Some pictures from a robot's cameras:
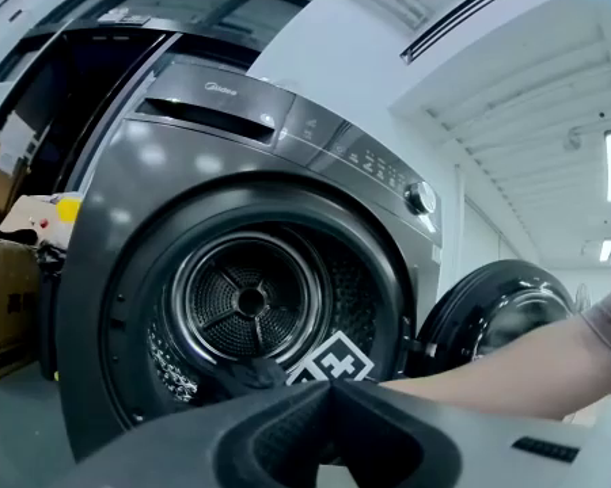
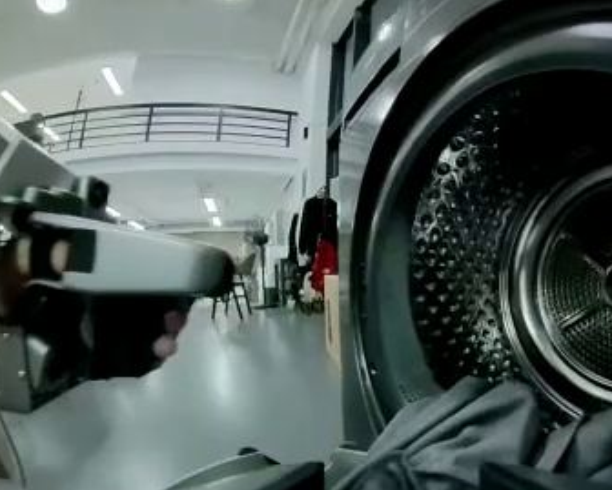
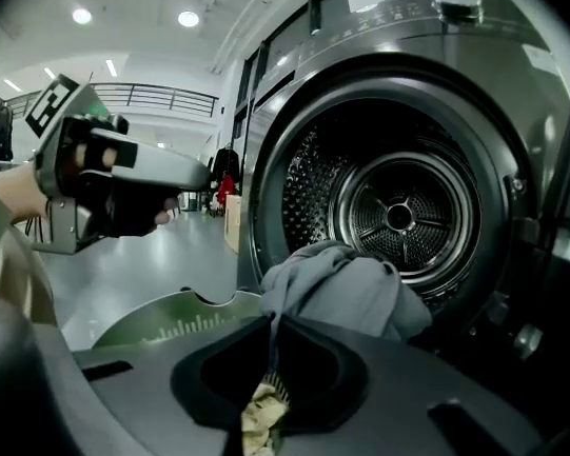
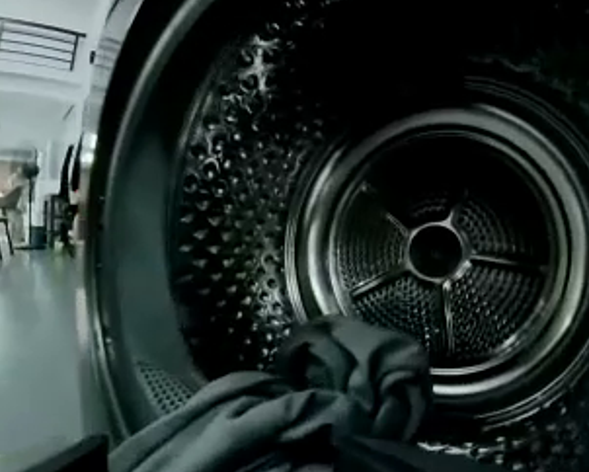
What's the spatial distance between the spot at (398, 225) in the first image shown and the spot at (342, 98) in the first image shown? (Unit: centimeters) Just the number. 168
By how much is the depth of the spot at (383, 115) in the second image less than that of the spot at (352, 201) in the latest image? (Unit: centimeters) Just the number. 32
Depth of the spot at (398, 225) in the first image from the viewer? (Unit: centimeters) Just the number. 33
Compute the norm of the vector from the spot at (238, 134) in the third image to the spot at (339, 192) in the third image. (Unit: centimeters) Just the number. 402
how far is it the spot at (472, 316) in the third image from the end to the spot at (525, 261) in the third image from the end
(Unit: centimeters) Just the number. 19
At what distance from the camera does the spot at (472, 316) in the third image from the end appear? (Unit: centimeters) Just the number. 52
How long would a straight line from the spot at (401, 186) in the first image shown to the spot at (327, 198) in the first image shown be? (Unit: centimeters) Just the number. 16
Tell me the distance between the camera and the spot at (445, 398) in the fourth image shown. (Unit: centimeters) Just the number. 46
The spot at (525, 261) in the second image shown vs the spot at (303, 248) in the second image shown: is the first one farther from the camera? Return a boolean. False
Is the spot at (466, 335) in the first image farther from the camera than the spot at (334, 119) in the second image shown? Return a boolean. False
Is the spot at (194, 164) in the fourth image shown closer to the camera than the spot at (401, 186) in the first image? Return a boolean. False
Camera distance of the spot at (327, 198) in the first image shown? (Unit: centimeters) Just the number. 29
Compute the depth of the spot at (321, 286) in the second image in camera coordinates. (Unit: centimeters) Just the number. 321
